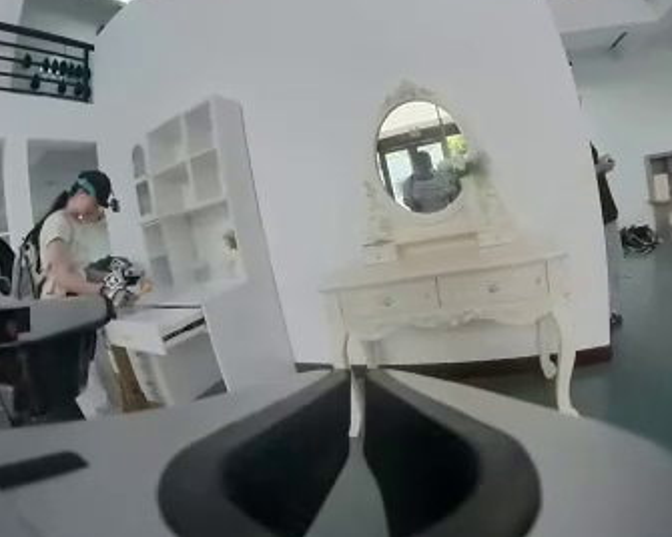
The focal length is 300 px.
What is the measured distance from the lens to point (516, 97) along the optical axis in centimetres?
112.7

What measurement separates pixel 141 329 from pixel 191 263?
0.974 m

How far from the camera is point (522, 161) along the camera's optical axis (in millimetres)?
1197

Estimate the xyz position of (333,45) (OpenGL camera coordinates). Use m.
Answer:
(-0.026, 1.252, -1.420)

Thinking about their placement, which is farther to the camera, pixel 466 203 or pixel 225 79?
pixel 225 79

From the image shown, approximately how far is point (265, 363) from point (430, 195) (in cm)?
140.3

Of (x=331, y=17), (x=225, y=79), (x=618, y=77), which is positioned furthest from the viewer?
(x=618, y=77)

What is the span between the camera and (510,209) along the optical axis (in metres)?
1.278

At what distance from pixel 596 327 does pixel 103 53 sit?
5021mm

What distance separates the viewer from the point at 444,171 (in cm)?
125.3

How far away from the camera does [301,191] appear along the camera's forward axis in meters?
1.741

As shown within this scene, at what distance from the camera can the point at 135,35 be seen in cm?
217.4

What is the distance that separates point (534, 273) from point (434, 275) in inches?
14.34

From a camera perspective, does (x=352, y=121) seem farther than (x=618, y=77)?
No

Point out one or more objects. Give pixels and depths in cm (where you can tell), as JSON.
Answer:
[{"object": "person", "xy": [75, 237]}, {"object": "dressing table", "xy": [452, 295], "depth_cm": 109.8}]

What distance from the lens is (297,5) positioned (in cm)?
145.0

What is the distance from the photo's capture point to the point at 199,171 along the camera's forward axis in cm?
179.8

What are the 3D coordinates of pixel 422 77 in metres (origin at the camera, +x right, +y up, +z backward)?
(0.428, 0.946, -1.278)
